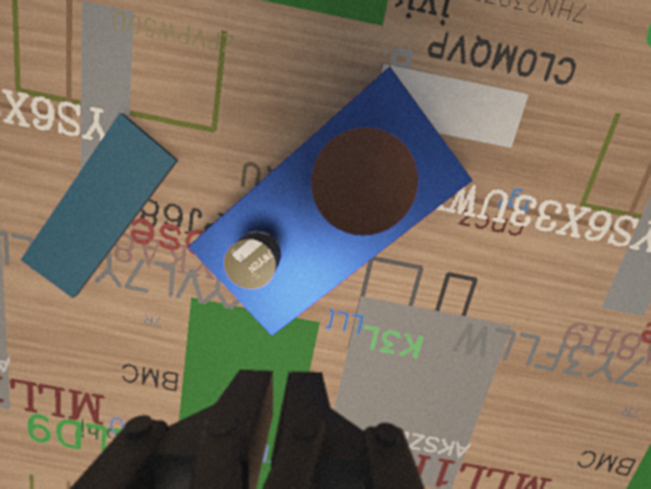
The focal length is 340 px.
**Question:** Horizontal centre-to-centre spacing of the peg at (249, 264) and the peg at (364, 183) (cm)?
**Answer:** 5.7 cm

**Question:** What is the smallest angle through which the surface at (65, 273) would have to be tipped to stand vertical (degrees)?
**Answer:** 90°

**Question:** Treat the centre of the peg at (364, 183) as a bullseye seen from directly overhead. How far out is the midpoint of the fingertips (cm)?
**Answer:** 5.6 cm

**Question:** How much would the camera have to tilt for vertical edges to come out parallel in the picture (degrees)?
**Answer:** 75°

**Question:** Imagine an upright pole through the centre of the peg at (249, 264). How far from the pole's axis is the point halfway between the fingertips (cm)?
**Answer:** 2.7 cm

